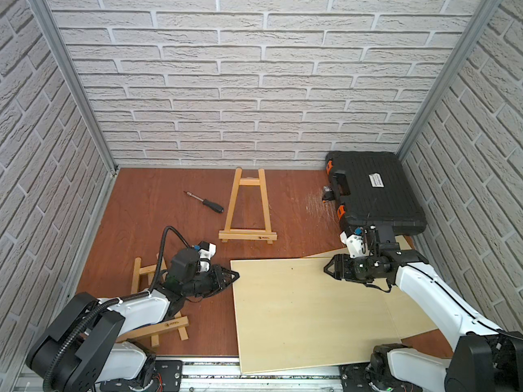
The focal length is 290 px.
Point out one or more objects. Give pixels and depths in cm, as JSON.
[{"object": "small black orange tool", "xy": [328, 195], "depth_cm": 113.1}, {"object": "black screwdriver", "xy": [215, 207], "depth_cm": 109.0}]
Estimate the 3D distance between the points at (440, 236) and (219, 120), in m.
0.859
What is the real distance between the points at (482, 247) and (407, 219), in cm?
21.8
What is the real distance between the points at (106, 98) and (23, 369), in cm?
83.8
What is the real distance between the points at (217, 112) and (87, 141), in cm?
48.9
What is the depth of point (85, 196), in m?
1.065
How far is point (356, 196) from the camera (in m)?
1.049
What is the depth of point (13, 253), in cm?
72.2
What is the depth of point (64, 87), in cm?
92.1
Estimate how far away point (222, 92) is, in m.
1.017
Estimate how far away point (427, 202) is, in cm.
105.3
